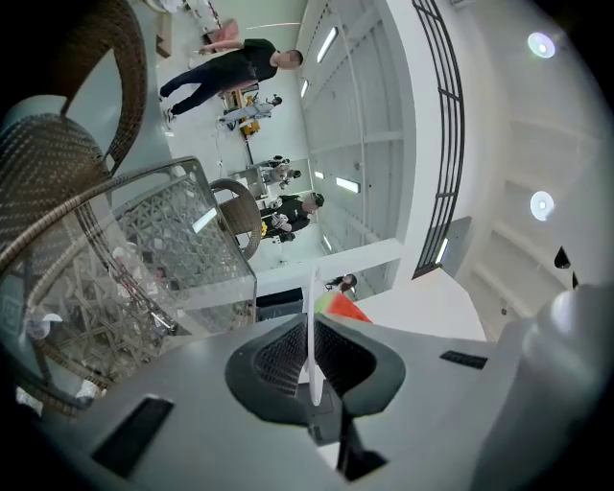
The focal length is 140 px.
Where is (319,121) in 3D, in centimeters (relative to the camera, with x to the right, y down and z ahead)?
(36.8, -369.6, 357.5)

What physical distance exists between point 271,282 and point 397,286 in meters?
2.132

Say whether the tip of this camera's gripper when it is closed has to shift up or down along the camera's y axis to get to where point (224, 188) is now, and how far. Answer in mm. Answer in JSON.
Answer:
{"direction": "up", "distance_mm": 391}

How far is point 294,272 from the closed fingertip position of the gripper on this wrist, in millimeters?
1590

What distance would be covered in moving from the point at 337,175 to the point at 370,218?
6.000ft

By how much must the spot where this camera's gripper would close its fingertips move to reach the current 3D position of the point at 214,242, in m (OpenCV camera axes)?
(-0.321, -0.059, 0.326)

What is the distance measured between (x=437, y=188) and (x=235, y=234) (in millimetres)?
2562

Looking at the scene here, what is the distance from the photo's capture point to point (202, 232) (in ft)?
1.256

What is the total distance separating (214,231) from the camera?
44.5 centimetres

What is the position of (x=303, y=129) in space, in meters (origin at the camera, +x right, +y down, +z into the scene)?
(-0.153, -4.261, 4.576)

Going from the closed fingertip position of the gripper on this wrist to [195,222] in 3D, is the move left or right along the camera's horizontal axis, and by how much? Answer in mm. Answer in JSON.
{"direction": "left", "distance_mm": 332}

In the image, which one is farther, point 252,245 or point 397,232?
point 397,232

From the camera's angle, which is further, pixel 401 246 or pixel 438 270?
pixel 438 270

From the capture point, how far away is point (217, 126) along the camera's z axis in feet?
7.820

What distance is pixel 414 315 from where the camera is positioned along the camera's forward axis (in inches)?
70.87

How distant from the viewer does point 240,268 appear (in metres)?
0.579

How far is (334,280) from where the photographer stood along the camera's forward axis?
186.0 centimetres

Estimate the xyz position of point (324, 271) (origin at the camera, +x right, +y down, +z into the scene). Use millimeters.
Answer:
(204, 339, 1703)

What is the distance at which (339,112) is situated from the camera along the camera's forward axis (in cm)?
252.9

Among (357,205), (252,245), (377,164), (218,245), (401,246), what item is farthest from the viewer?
(357,205)

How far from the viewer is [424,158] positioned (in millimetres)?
1150

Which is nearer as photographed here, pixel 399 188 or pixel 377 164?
pixel 399 188

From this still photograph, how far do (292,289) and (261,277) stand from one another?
0.394 m

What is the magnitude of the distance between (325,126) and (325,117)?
0.245 meters

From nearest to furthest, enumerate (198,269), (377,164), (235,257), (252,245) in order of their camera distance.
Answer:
(198,269), (235,257), (252,245), (377,164)

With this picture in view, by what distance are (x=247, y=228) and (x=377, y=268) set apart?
2.947 meters

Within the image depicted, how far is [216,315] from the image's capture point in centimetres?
34.3
